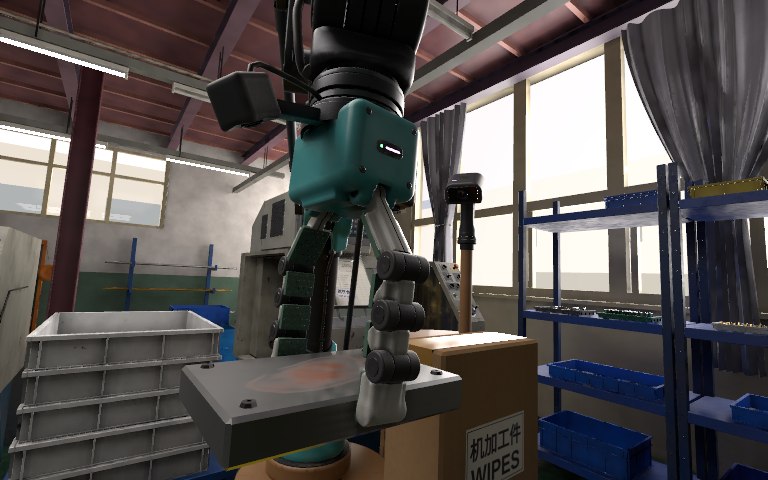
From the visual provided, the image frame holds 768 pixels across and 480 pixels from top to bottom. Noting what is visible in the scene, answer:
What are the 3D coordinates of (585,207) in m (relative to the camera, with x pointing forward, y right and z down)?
(9.498, 5.205, -0.839)

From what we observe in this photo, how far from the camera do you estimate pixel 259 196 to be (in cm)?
759.3

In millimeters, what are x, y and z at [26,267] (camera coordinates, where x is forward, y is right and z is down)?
(1699, -1652, 127)

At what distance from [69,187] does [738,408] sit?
550.7 cm

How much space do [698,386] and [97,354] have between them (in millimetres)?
2809

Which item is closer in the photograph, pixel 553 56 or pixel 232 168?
pixel 553 56

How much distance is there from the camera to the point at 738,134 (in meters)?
2.372

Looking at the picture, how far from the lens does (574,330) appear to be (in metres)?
3.197

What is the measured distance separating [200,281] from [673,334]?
22.887ft

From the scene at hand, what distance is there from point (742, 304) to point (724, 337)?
78.7 centimetres

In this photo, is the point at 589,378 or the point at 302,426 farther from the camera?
the point at 589,378

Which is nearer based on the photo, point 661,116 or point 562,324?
point 661,116

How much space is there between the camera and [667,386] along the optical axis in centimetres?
183.7

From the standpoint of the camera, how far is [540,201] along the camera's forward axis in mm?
3600

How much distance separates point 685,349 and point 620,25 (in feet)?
8.690

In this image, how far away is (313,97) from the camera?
0.237 m

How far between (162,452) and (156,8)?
3.962 m

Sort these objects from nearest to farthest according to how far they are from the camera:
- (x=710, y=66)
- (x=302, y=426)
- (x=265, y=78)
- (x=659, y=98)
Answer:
(x=302, y=426) < (x=265, y=78) < (x=710, y=66) < (x=659, y=98)

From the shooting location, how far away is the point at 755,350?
2216 millimetres

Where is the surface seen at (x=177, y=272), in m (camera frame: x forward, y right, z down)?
(6.627, -3.721, 0.586)

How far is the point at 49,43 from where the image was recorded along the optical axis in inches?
110.36

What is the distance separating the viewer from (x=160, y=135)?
6.595m

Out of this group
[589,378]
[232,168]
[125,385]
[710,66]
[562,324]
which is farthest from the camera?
[232,168]
